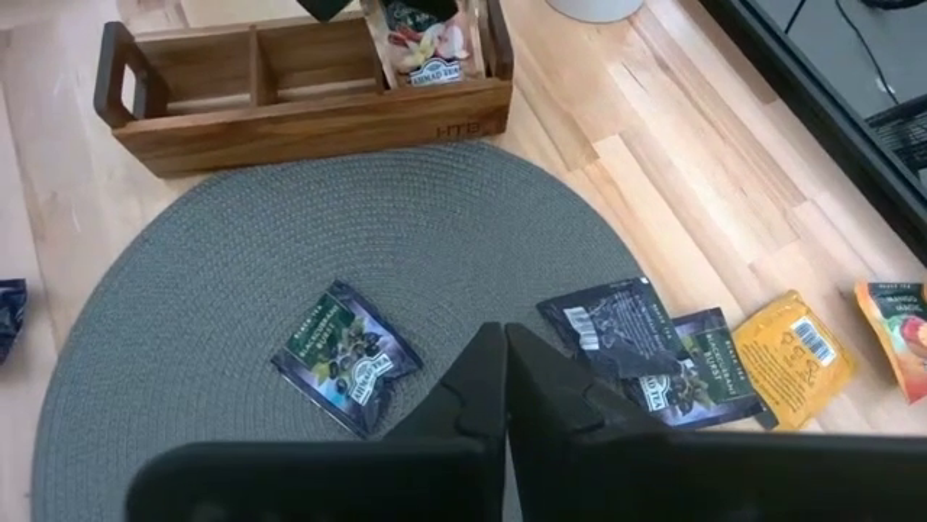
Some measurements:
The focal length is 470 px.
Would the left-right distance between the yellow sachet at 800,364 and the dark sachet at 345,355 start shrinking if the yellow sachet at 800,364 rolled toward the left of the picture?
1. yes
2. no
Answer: 1
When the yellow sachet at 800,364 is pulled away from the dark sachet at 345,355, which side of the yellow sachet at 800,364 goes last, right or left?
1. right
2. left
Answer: 2
